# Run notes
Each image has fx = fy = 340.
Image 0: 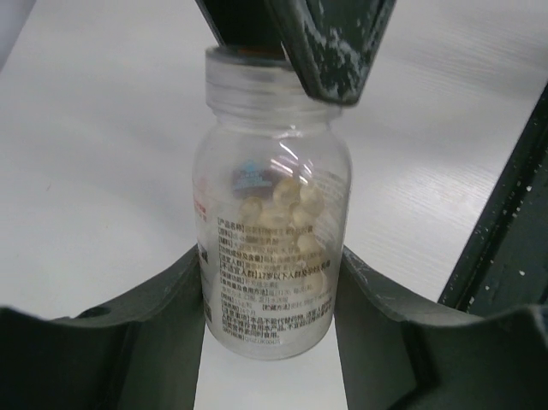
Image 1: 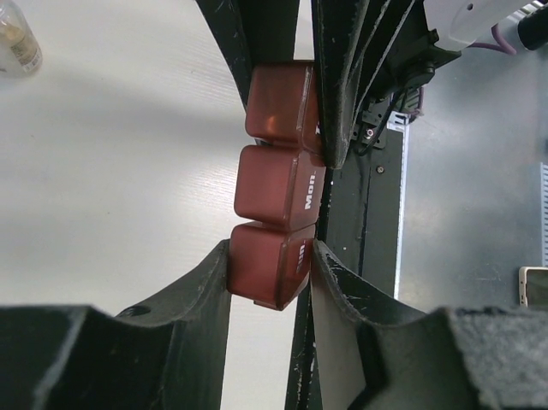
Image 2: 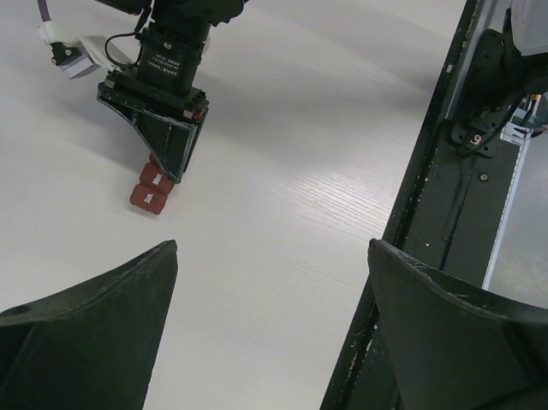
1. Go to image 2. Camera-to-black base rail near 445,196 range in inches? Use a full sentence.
The estimated depth of the black base rail near 445,196 from the camera is 18.2 in.
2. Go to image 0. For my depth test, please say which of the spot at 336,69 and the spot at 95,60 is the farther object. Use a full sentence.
Comparing the spot at 336,69 with the spot at 95,60, the object at greater depth is the spot at 95,60.
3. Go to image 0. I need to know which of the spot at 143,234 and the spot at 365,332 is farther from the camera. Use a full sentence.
Of the spot at 143,234 and the spot at 365,332, the more distant from the viewpoint is the spot at 143,234.
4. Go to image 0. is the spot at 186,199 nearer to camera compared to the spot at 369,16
No.
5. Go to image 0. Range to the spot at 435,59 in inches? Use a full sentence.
Relative to the camera, the spot at 435,59 sits at a depth of 15.3 in.
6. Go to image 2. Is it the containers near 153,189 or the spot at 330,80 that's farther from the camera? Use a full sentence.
Out of the containers near 153,189 and the spot at 330,80, the one further from the camera is the spot at 330,80.
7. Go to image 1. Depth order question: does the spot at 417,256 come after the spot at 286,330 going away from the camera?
Yes.
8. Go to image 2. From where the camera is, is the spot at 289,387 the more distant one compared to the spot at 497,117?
No.
